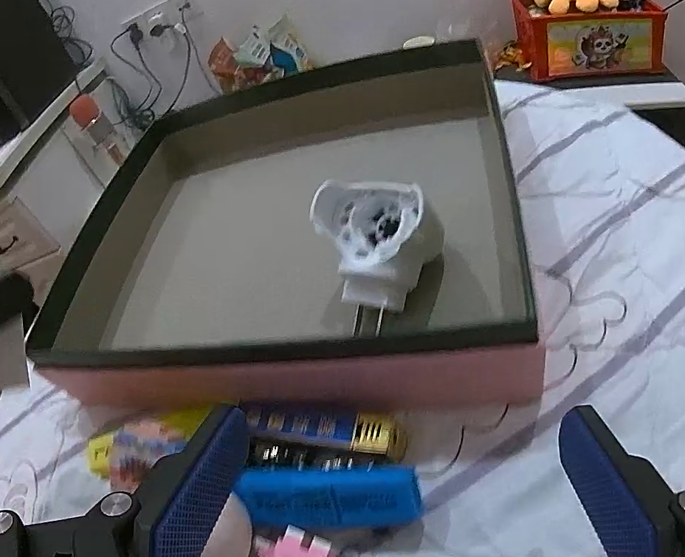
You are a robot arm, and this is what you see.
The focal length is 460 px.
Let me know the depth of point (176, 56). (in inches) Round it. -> 44 in from the camera.
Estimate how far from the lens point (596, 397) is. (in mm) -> 164 mm from the camera.
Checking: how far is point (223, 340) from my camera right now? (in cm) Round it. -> About 25 cm.
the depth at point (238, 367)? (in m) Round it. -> Somewhere near 0.18 m.
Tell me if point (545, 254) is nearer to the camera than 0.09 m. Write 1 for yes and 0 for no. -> 0
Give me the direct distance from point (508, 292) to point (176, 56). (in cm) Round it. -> My estimate is 124 cm.
